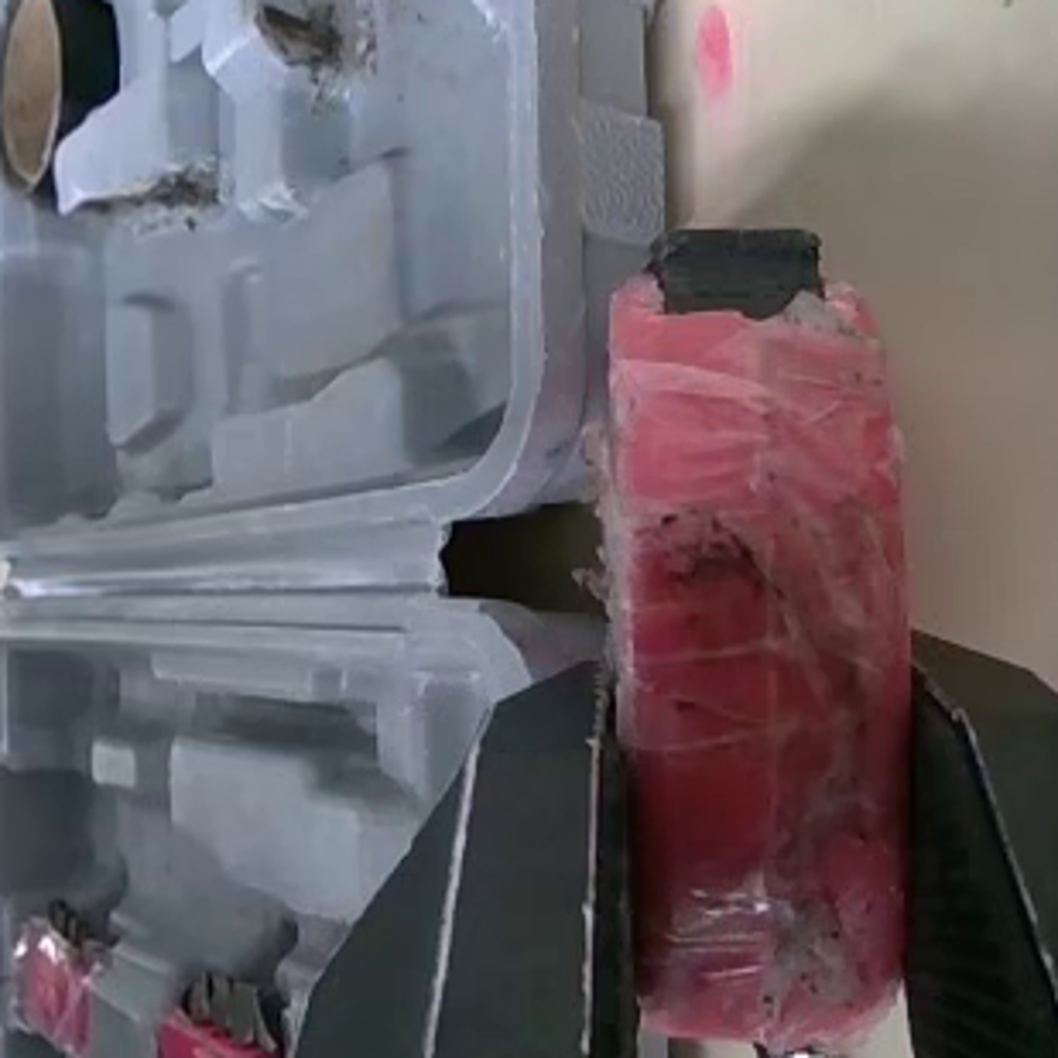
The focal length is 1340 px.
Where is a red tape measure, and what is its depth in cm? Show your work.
Location: (758, 576)
Opposite edges: (739, 313), (784, 1048)
Size in pixels = √((784 - 739)² + (1048 - 313)²) = 736 px
True size ≈ 4.5 cm
Distance = focal length · true size / size in pixels = 1340 · 4.5 / 736 = 8.2 cm
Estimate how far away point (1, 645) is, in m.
0.27
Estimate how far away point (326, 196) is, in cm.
18.1
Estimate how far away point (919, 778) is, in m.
0.08
